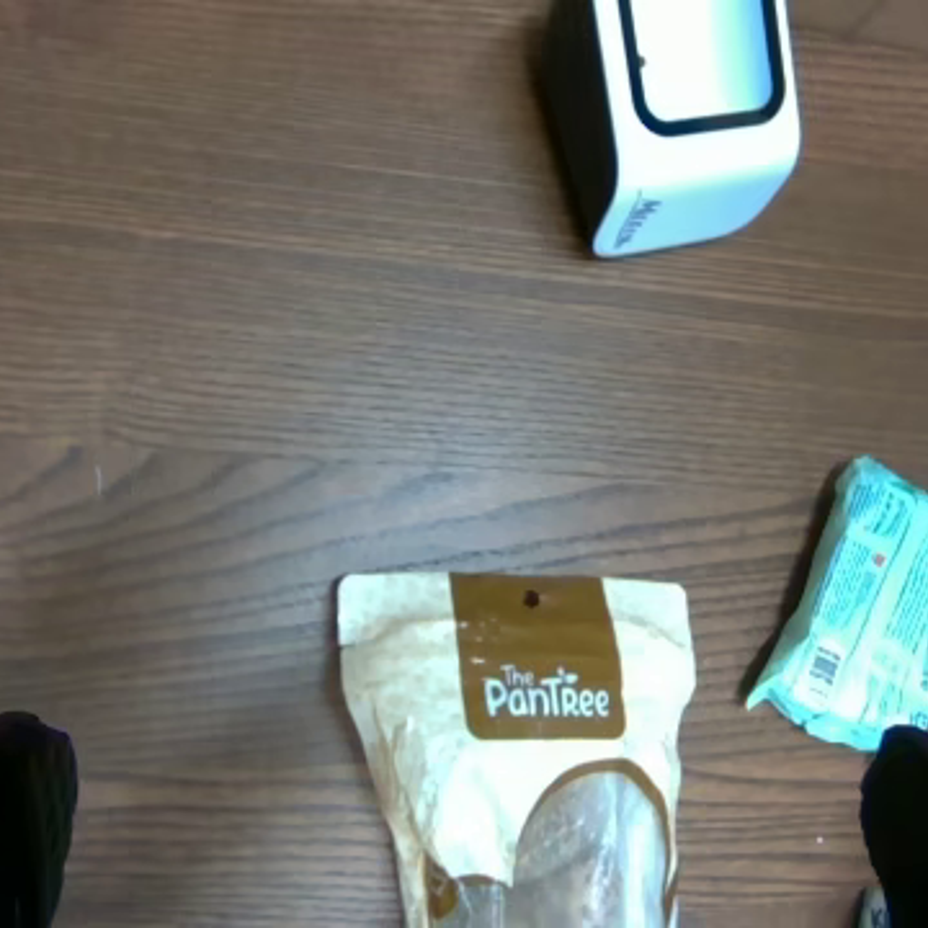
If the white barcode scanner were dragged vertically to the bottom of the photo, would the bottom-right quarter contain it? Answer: yes
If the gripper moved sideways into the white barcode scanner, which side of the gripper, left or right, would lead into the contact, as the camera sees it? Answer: right
